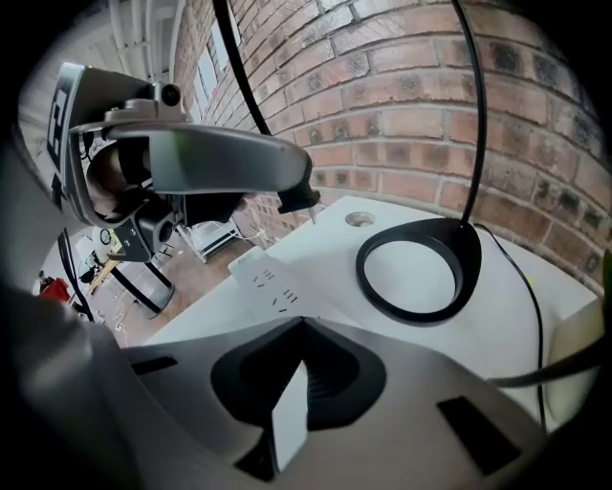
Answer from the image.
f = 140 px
Question: From the camera's point of view, which is nearer: the point at (399, 151) or the flat white power strip at pixel (265, 279)? Tell me briefly.
Answer: Closer: the flat white power strip at pixel (265, 279)

Question: From the camera's point of view, which is nearer: the point at (384, 163) or the point at (233, 297)? Tell me briefly.
Answer: Closer: the point at (233, 297)

Question: From the camera's point of view, which is nearer: the point at (213, 250) or the point at (437, 240)? Tell me briefly.
Answer: Closer: the point at (437, 240)

Question: From the camera's point of view, which is nearer: the point at (231, 329) or the point at (258, 213)? Tell me briefly.
Answer: Closer: the point at (231, 329)

Question: How far does the flat white power strip at pixel (265, 279) sit from the point at (384, 163)? In inches, please. No need to be exact. Tell me briefly.
Answer: Best guess: 12 in.

Question: What is the Euclidean distance between the point at (437, 240) and the point at (213, 250)? In inches, please. No need to be exact. Tell me briefly.
Answer: Approximately 80 in.

Question: Give an estimate of the distance between the point at (231, 329) and the point at (258, 213). In inches, please. No need to be exact. Tell me briefly.
Answer: About 33 in apart.

